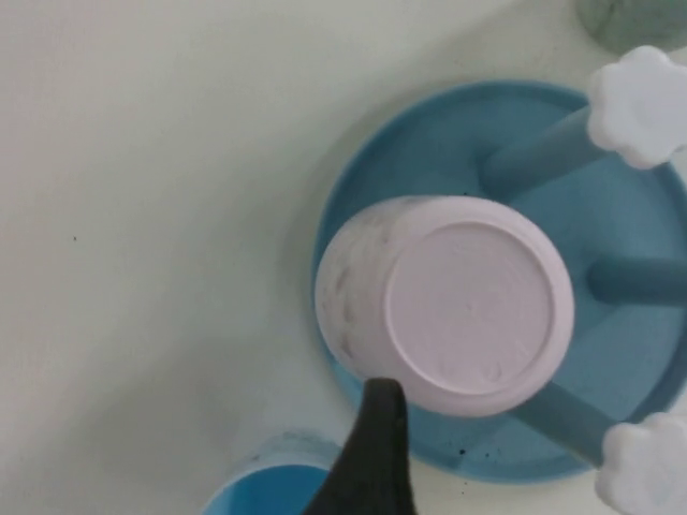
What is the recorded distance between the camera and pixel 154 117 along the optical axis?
34.1 cm

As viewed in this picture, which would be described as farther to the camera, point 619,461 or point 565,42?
point 565,42

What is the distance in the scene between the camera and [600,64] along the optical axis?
34.8 cm

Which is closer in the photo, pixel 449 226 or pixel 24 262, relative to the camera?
pixel 449 226

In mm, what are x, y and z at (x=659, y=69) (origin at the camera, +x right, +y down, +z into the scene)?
(91, -56, 185)

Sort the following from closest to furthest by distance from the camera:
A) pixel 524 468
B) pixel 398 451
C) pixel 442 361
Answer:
pixel 398 451, pixel 442 361, pixel 524 468

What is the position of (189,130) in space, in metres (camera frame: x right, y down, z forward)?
(-0.079, -0.071, 0.341)

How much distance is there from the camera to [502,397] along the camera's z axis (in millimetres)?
171

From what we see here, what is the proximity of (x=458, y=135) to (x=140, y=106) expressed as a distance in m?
0.168

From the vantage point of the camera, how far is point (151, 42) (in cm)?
34.4

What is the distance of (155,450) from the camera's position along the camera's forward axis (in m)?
0.330

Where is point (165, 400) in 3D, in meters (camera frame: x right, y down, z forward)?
(-0.088, 0.069, 0.332)

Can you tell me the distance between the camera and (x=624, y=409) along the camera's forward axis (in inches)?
13.02

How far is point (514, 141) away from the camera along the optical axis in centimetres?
34.1

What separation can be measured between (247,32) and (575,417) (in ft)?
0.819

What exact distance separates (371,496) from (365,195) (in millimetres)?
271

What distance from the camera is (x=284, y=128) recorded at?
0.343 meters

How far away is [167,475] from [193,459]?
0.049 feet

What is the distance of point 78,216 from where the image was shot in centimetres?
33.7

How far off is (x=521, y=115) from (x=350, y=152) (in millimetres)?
91

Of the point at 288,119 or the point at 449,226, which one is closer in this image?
the point at 449,226

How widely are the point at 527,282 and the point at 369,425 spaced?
93 millimetres

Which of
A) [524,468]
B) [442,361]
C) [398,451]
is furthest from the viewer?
[524,468]
